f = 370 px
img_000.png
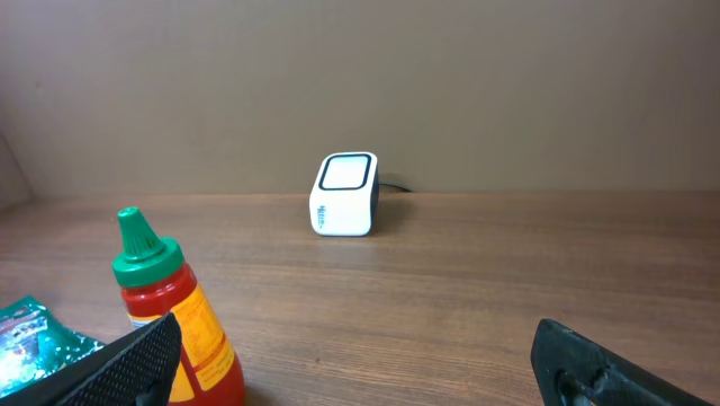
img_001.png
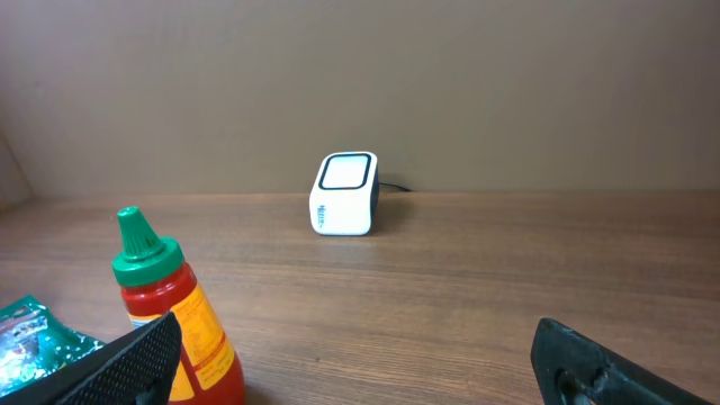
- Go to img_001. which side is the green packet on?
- left
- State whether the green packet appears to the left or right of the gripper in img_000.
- left
